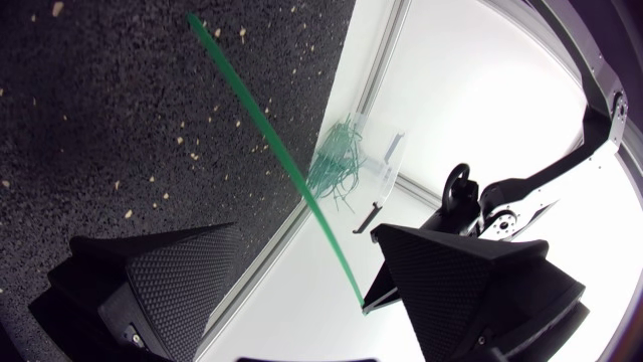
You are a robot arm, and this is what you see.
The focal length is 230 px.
<question>checking depth order, point (x=201, y=168) or point (x=380, y=349) nearer the camera?</question>
<answer>Point (x=201, y=168).</answer>
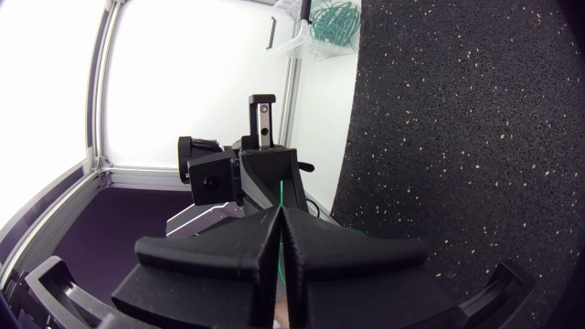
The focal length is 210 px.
<question>checking depth order, point (x=313, y=248) or point (x=327, y=22) nearer the camera?</question>
<answer>Point (x=313, y=248).</answer>
